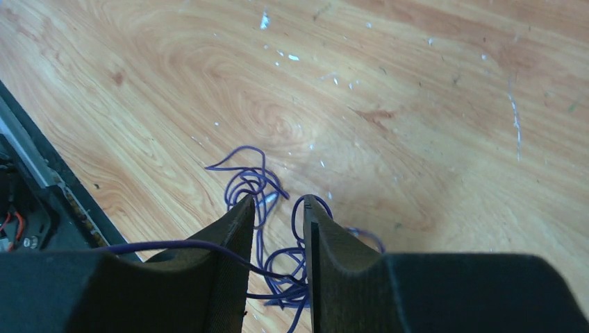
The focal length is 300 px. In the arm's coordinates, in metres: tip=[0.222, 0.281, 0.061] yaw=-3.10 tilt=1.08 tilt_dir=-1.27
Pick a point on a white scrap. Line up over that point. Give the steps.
White scrap: pixel (264, 23)
Going straight down, the gripper lands at: (316, 205)
Gap right in the picture ≈ -0.038 m
Gap up in the picture ≈ 0.138 m
Picture right, in the arm's axes = (cos(yaw), sin(yaw)) = (cos(-3.10), sin(-3.10)) = (-0.999, -0.042)
Picture up, in the arm's axes = (-sin(yaw), cos(yaw)) = (0.042, -0.999)
Move = gap right · picture right + gap up · picture up = -0.038 · (-0.999, -0.042) + 0.138 · (0.042, -0.999) = (0.044, -0.136) m
Goal = tip + move = (0.222, 0.281) + (0.044, -0.136) = (0.266, 0.145) m
Distance to move = √(0.044² + (-0.136)²) = 0.143 m
Lined up to begin with (within 0.02 m)? 0.143 ≥ 0.02, so no
